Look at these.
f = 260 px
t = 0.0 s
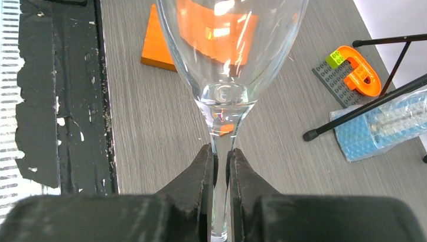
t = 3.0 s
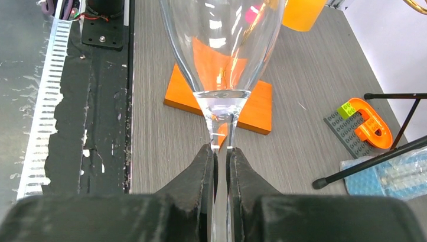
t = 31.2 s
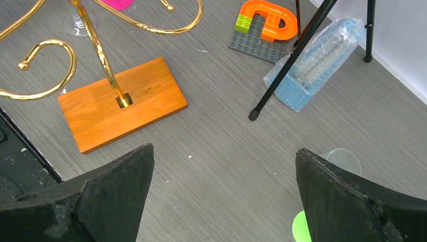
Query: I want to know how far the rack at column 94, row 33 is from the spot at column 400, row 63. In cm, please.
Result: 69.1 centimeters
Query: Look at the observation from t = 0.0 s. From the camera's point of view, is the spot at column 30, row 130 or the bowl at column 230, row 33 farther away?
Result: The spot at column 30, row 130
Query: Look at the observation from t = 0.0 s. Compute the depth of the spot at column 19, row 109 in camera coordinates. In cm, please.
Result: 34.4 centimeters
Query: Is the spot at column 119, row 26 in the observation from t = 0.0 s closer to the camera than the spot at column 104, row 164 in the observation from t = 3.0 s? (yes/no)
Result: No
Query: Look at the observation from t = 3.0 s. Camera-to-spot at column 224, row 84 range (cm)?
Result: 11.0 centimeters
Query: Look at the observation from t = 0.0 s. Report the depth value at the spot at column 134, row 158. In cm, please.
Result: 37.1 centimeters
